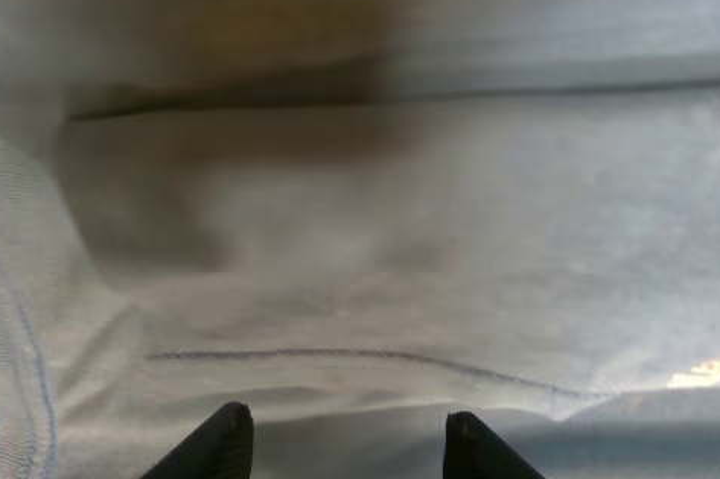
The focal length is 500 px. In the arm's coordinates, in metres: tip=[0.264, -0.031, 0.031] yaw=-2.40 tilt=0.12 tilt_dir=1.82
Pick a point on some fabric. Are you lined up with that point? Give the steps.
Fabric: at (472, 209)
Going straight down, the gripper lands at: (356, 311)
Offset right in the picture ≈ 0.025 m
Offset up in the picture ≈ 0.030 m
Picture right, in the arm's axes = (cos(yaw), sin(yaw)) = (cos(-2.40), sin(-2.40)) = (-0.737, -0.675)
Picture up, in the arm's axes = (-sin(yaw), cos(yaw)) = (0.675, -0.737)
Move = offset right * picture right + offset up * picture up = 0.025 * (-0.737, -0.675) + 0.030 * (0.675, -0.737) = (0.002, -0.039) m
New position = tip + move = (0.264, -0.031) + (0.002, -0.039) = (0.266, -0.070) m
Length of the move = sqrt(0.002^2 + (-0.039)^2) = 0.039 m
Lined up (within 0.02 m)? 0.039 >= 0.02, so no
